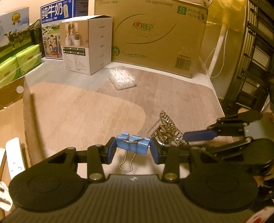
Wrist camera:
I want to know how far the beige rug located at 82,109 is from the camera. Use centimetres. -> I'd estimate 26.8 cm.
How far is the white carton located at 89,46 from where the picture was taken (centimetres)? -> Somewhere near 32.0 cm.
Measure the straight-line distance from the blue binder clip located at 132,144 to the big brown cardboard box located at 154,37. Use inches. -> 14.6 in
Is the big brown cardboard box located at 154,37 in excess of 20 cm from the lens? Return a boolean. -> true
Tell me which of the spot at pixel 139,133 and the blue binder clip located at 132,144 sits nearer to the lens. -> That would be the blue binder clip located at 132,144.
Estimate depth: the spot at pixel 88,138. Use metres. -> 0.217 m.
